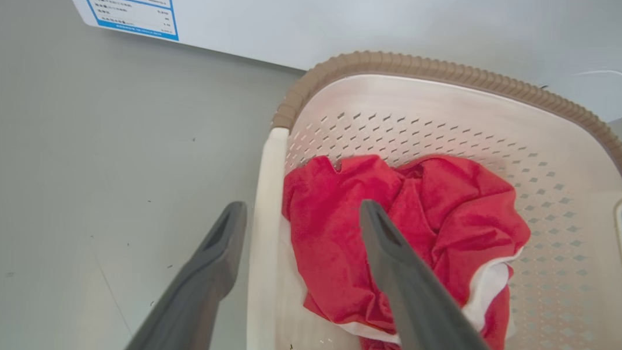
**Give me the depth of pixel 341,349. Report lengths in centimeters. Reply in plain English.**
From the lens, pixel 341,349 is about 22.6 centimeters away.

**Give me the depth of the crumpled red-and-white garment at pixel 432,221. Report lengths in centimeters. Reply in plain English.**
From the lens, the crumpled red-and-white garment at pixel 432,221 is about 21.8 centimeters away.

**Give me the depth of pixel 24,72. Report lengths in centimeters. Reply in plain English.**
From the lens, pixel 24,72 is about 23.1 centimeters away.

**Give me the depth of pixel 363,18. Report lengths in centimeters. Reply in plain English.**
From the lens, pixel 363,18 is about 20.6 centimeters away.

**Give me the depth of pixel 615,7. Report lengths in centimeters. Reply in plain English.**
From the lens, pixel 615,7 is about 17.3 centimeters away.

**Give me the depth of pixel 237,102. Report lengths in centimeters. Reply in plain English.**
From the lens, pixel 237,102 is about 27.8 centimeters away.

